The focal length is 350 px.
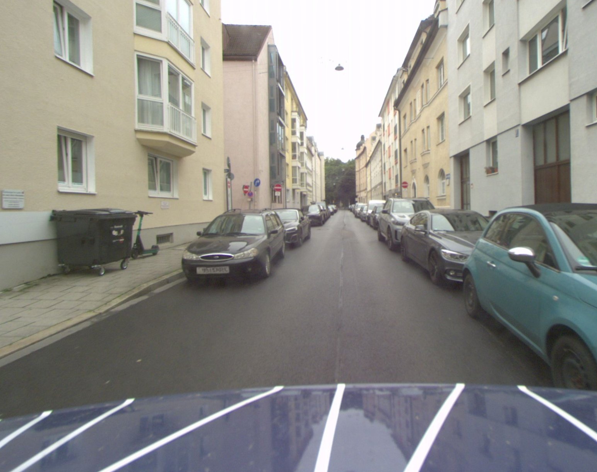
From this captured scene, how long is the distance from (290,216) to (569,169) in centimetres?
1078

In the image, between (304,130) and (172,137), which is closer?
(172,137)

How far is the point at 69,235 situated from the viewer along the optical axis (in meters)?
7.50

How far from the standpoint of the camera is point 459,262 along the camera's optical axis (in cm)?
583

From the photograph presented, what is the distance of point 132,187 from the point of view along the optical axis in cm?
1042

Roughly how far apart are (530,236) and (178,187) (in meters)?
12.0

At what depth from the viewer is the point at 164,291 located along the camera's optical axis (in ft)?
25.0

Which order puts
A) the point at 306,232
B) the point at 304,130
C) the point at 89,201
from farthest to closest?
the point at 304,130, the point at 306,232, the point at 89,201

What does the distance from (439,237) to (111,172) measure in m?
8.33

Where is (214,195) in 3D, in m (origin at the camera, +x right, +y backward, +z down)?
(-3.68, -16.50, -1.88)

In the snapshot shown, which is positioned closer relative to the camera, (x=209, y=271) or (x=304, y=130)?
(x=209, y=271)

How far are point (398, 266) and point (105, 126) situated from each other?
8178 mm

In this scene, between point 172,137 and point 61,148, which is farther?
point 172,137

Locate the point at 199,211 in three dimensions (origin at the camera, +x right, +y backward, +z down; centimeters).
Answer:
(-388, -1486, -105)

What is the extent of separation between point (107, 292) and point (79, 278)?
1720mm

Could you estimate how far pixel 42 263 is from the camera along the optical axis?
759cm

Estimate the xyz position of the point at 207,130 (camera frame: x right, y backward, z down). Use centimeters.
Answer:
(-390, -1607, -476)

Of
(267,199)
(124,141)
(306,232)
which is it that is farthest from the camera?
(267,199)

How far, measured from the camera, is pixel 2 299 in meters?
6.79

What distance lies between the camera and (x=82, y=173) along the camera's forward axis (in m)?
8.80

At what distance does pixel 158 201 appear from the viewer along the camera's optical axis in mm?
11745

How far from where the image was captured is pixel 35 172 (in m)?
7.36

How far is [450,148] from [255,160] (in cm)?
1301
